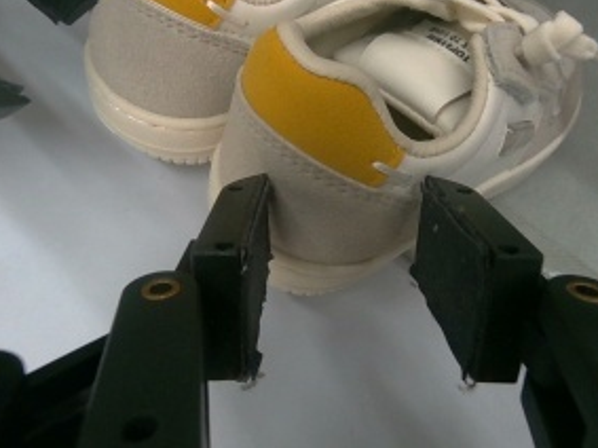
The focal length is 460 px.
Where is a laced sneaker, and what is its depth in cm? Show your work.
Pixel: (413, 83)
Endpoints: (342, 1), (450, 177)
Apparent size = sqrt((450 - 342)^2 + (177 - 1)^2) = 206 px
Real size: about 4.5 cm
Depth = focal length * real size / apparent size = 460 * 4.5 / 206 = 10.0 cm
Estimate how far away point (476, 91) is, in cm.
9.4
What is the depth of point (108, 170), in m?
0.164
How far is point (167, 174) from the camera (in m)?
0.166
